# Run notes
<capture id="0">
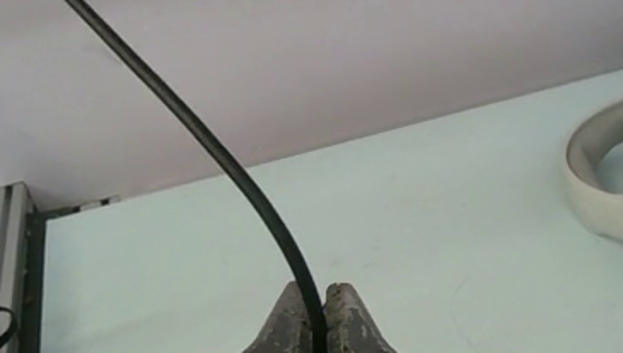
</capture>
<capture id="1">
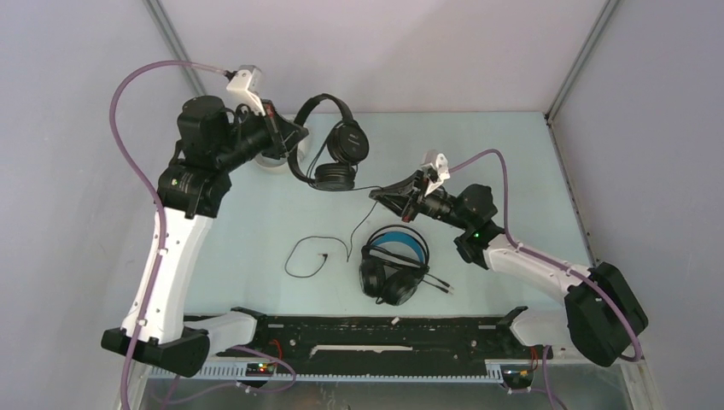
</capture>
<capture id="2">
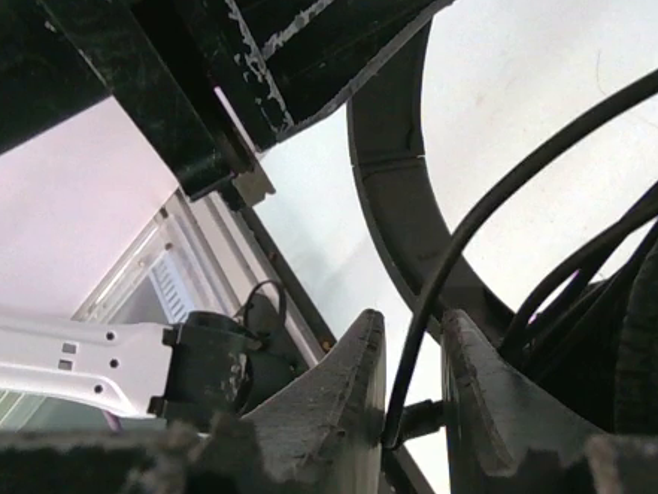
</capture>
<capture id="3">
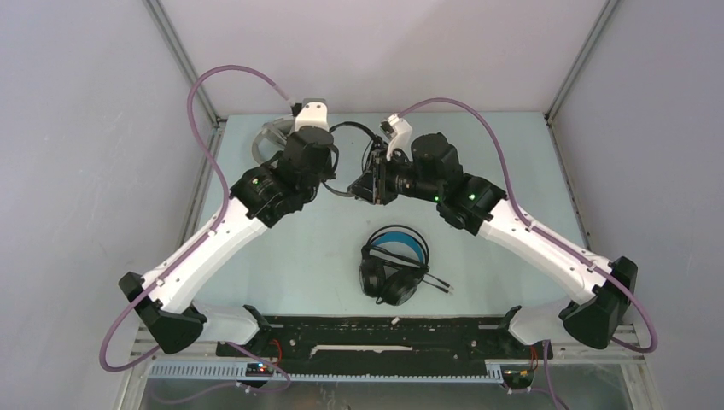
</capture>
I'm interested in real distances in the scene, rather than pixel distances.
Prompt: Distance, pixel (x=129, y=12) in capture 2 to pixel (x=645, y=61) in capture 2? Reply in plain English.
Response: approx 18.0 inches

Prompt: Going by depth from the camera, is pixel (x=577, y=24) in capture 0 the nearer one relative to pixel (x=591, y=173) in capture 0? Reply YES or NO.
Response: NO

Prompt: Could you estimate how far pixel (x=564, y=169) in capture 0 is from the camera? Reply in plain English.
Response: 23.0 inches from the camera.

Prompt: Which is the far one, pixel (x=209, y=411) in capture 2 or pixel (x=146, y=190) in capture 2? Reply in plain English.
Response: Pixel (x=146, y=190) in capture 2 is the farther one.

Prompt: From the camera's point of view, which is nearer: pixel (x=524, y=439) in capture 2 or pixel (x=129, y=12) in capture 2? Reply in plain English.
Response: It's pixel (x=524, y=439) in capture 2.

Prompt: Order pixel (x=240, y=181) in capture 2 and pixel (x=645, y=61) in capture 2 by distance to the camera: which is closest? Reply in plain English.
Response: Pixel (x=240, y=181) in capture 2 is the nearer one.

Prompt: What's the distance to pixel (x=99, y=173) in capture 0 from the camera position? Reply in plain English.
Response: The depth is 30.8 inches.

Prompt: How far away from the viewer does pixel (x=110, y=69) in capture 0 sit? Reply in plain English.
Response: Approximately 28.6 inches.

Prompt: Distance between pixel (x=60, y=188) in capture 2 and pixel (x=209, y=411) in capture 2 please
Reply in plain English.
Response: Around 14.4 inches.

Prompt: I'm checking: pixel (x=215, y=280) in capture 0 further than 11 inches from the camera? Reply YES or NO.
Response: YES

